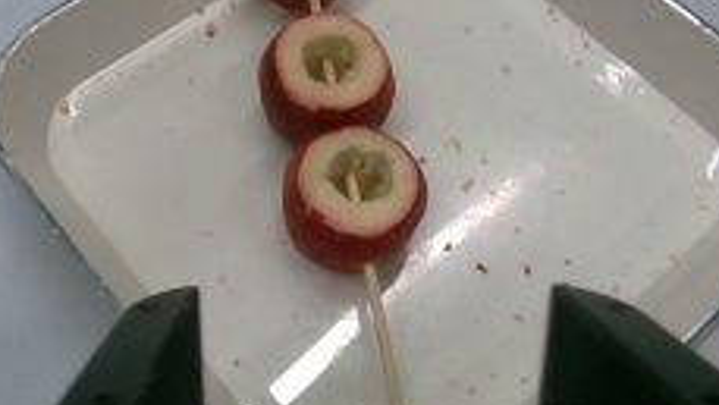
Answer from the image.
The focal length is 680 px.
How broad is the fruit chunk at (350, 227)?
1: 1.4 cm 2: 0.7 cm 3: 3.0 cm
3
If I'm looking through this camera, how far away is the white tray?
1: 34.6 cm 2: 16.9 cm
2
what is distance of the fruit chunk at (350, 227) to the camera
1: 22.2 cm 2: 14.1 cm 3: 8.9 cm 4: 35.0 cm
2
